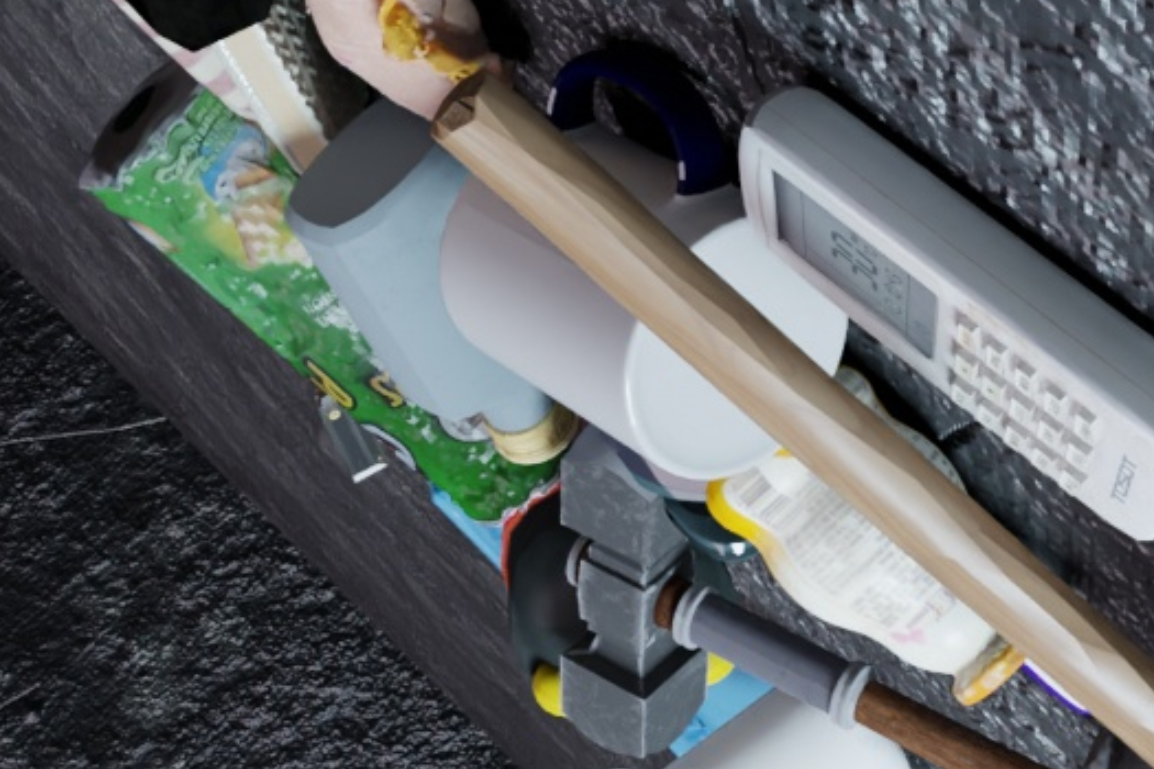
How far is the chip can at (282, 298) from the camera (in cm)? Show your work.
Edges: (118, 111), (543, 487)
Real size parallel to the image plane ≈ 22.4 cm
Size in pixels = √((543 − 118)² + (487 − 111)²) = 567 px
Focal length ≈ 2020 px
Depth = focal length × real size ÷ size in pixels = 2020 × 22.4 ÷ 567 = 79.8 cm
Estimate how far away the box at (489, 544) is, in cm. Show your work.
Edges: (430, 496), (749, 706)
Real size parallel to the image plane ≈ 20.2 cm
Size in pixels = √((749 − 430)² + (706 − 496)²) = 382 px
Depth = focal length × real size ÷ size in pixels = 2020 × 20.2 ÷ 382 = 106.8 cm
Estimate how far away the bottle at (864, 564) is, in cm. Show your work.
Edges: (731, 476), (990, 695)
Real size parallel to the image plane ≈ 10.2 cm
Size in pixels = √((990 − 731)² + (695 − 476)²) = 339 px
Depth = focal length × real size ÷ size in pixels = 2020 × 10.2 ÷ 339 = 60.8 cm
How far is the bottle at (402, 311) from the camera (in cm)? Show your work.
Edges: (341, 131), (552, 462)
Real size parallel to the image plane ≈ 14.2 cm
Size in pixels = √((552 − 341)² + (462 − 131)²) = 393 px
Depth = focal length × real size ÷ size in pixels = 2020 × 14.2 ÷ 393 = 73.0 cm
